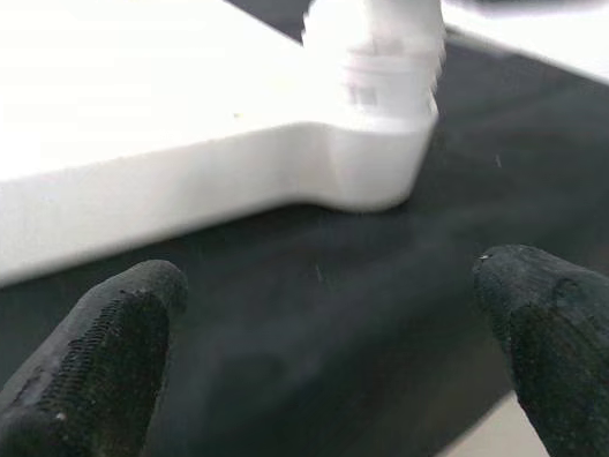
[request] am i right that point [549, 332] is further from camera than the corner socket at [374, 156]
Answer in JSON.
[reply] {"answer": false}
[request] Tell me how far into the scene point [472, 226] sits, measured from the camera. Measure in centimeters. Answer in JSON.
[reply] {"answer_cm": 22.0}
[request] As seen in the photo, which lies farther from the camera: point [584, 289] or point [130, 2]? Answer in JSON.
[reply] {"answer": "point [130, 2]"}
